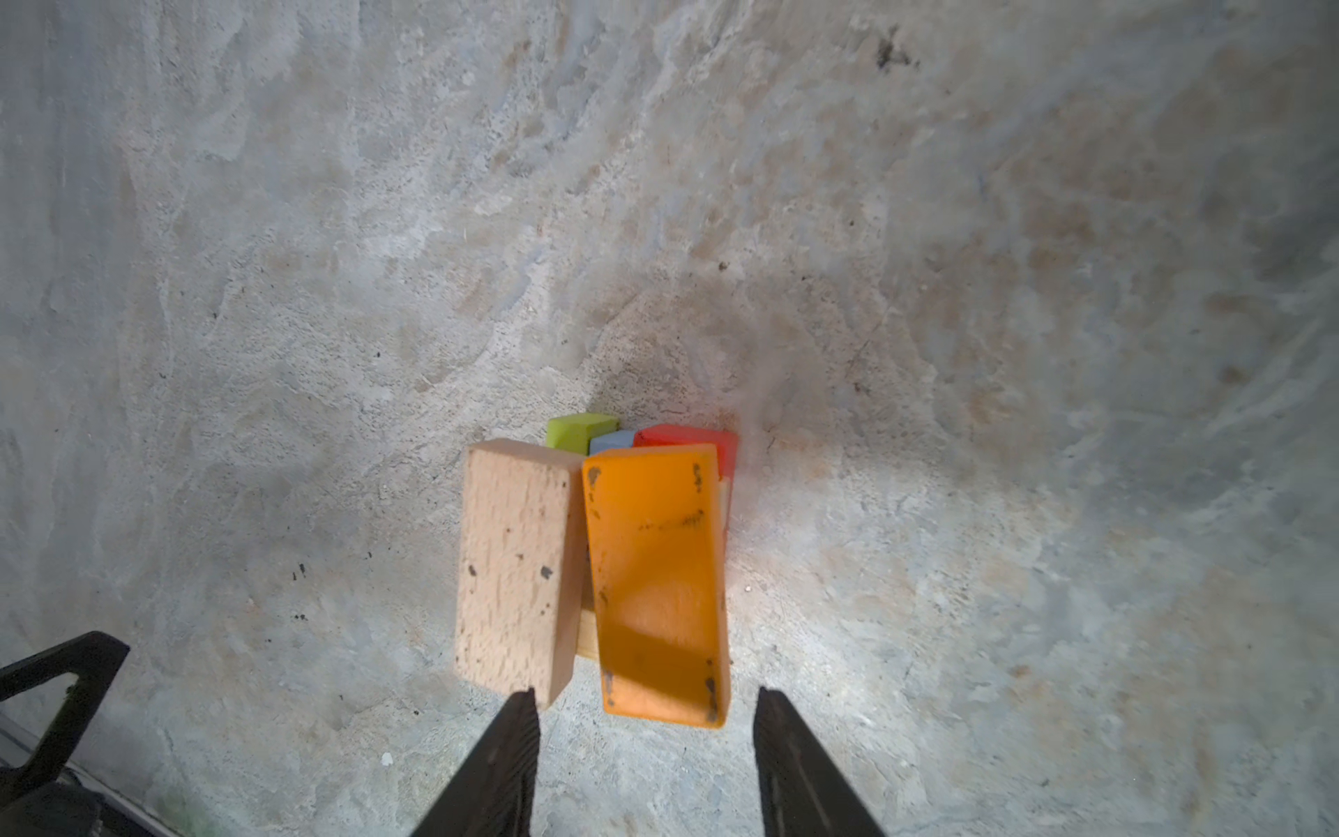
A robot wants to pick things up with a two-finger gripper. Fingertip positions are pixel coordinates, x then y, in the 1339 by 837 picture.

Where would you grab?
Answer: [[575, 385], [592, 674]]

